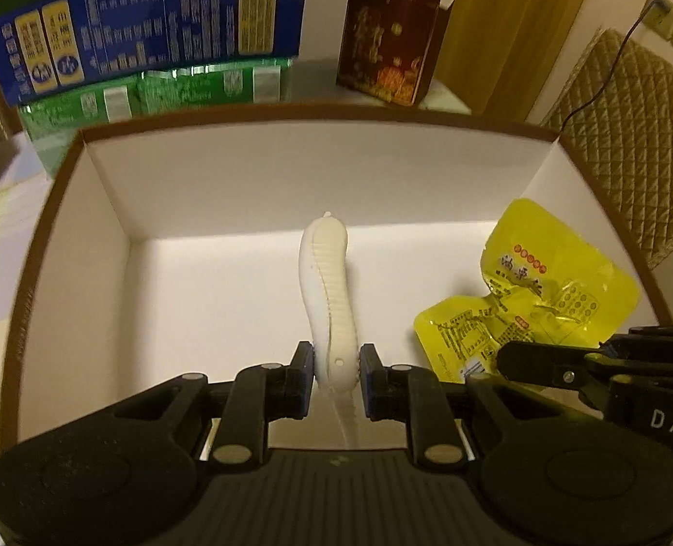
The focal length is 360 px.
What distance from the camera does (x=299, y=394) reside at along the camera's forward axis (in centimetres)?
10.1

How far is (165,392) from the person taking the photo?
84 mm

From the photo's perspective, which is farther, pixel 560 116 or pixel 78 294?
pixel 560 116

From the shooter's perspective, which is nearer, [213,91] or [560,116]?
[213,91]

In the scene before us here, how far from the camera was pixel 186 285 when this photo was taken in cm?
25.0

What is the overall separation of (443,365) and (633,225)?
27.14 inches

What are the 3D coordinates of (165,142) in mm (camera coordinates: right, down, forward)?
(-103, -78, 189)

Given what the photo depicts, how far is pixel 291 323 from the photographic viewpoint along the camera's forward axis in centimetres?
24.8

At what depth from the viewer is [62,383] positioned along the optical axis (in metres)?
0.13

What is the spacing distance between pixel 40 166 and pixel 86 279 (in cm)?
24.7

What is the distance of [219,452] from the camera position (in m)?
0.06

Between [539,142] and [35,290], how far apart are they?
332mm

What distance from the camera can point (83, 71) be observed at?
20.9cm

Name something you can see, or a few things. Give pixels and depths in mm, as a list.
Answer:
- packet (539, 295): 151 mm
- dark red-brown box (389, 38): 327 mm

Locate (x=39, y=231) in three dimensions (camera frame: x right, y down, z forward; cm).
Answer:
(-14.3, -1.9, 13.0)

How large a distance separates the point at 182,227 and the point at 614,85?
0.80 meters

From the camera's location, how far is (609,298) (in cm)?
12.7

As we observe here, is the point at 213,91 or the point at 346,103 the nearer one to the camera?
the point at 346,103
